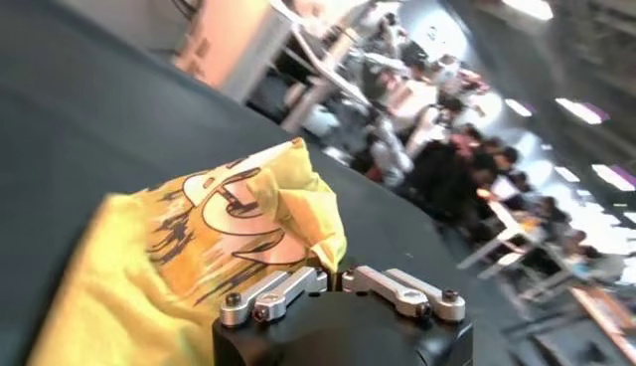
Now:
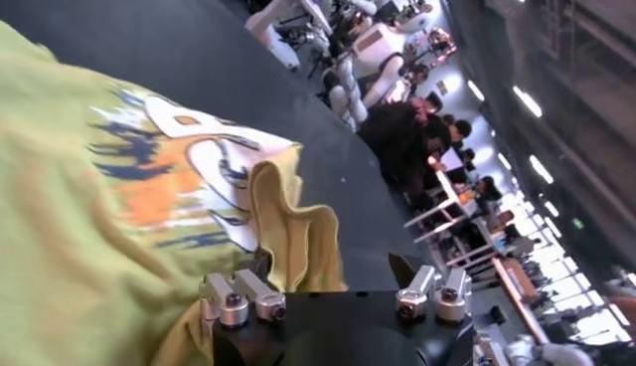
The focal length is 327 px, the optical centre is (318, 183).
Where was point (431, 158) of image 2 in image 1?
[481, 190]
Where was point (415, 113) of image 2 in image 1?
[456, 149]
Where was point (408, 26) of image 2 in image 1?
[437, 80]
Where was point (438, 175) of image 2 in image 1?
[491, 205]
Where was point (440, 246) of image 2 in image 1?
[509, 277]
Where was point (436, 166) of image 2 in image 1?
[488, 197]
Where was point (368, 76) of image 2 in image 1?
[405, 127]
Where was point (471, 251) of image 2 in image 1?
[546, 279]
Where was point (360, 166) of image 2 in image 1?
[417, 235]
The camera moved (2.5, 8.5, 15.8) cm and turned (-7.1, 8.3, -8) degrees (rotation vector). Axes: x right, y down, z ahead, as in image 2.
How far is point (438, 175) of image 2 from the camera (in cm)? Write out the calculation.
Same point in image 1: (491, 205)
Lens distortion: small
Without the rotation = (491, 205) rotated by (7.1, -8.3, 8) degrees = (432, 184)
Parallax in y = 184 − 175 = 9 px, too small to triangulate
Estimated depth ≈ 349.5 cm
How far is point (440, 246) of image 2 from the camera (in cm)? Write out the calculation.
Same point in image 1: (509, 277)
Lens distortion: small
Without the rotation = (509, 277) rotated by (7.1, -8.3, 8) degrees = (435, 250)
Parallax in x = 435 − 440 = -5 px, too small to triangulate
Estimated depth ≈ 441.8 cm
